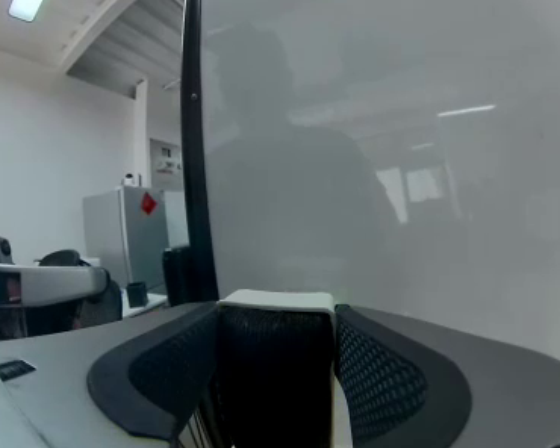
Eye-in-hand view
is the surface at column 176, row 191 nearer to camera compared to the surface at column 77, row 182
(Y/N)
N
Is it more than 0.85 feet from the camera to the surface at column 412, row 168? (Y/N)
N
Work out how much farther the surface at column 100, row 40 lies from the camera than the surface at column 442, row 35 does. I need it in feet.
around 5 feet
